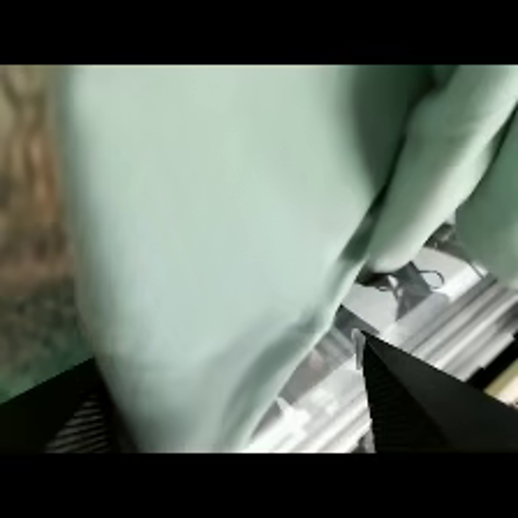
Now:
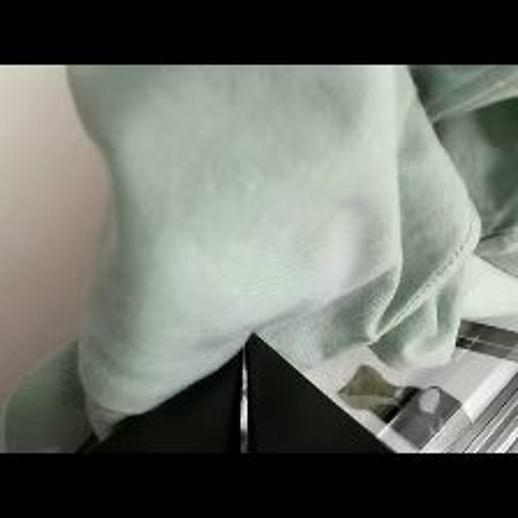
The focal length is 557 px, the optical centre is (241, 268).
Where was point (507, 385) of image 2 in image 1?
[494, 289]
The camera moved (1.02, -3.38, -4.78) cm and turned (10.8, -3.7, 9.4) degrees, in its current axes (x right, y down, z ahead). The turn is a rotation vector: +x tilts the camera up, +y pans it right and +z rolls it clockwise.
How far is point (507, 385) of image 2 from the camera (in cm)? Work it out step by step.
Same point in image 1: (494, 289)
Lens distortion: small
With the camera's turn undone = (494, 289) rotated by (-10.8, 3.7, -9.4) degrees = (553, 351)
Shift in x = 553 - 507 = 46 px
Pixels from centre = 553 - 241 = 312 px
Depth = (focal length * move right - pixels from centre * move ahead) / shift = (557 * 1.02 - 312 * (-4.78)) / 46 = (568.14 - (-1491.36)) / 46 = 2059.5 / 46 = 44.8 cm
